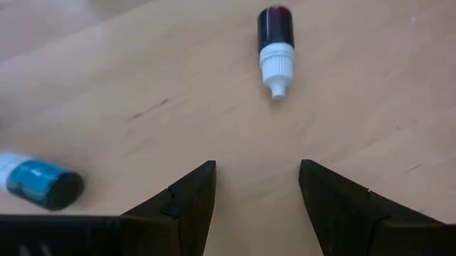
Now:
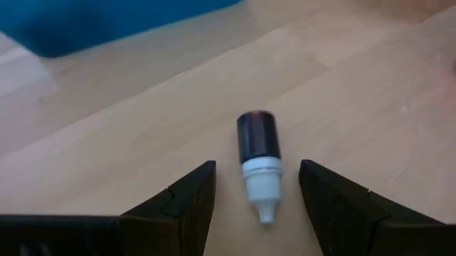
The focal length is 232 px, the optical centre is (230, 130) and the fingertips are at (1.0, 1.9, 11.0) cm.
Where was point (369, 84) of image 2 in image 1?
out of view
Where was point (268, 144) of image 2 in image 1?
[284, 34]
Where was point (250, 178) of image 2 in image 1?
[266, 60]
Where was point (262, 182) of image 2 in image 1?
[277, 62]
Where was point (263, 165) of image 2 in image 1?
[278, 49]
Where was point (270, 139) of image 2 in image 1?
[286, 29]
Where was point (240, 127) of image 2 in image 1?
[260, 21]
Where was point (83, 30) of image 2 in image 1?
out of view
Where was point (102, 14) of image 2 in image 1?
out of view
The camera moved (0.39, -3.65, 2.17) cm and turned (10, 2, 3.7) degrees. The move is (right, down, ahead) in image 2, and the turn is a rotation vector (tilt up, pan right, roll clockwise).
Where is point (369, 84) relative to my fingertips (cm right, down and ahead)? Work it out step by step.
Same point in image 1: out of view, so can't triangulate
Depth by eye: about 13.6 cm
Right of the camera: about 8.3 cm
Down from the camera: about -2.8 cm
Offset = (right, down, depth) - fingertips = (8.3, -2.8, 13.6) - (1.0, 1.9, 11.0) = (7.3, -4.7, 2.6) cm
Between the fingers? no
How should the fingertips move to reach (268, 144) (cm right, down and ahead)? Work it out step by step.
Same point in image 1: (284, 34)
Lens distortion: small
With the camera's turn undone = (284, 34) rotated by (-10, -2, -3.7) degrees = (268, 76)
Parallax in y = 76 - 144 = -68 px
Pixels from centre = 76 - 130 = -54 px
Depth = (focal length * move down - pixels from centre * move ahead) / parallax = (232 * (-3.65) - (-54) * 2.17) / (-68) = (-846.8 - (-117.18)) / (-68) = -729.62 / (-68) = 10.7 cm
Right of the camera = (x - centre x) * depth / focal length = (268 - 230) * 10.7 / 232 = 1.8 cm
Down from the camera = (y - centre y) * depth / focal length = (144 - 130) * 10.7 / 232 = 0.6 cm
Offset = (right, down, depth) - fingertips = (1.8, 0.6, 10.7) - (1.0, 1.9, 11.0) = (0.8, -1.3, -0.3) cm
Between the fingers? maybe
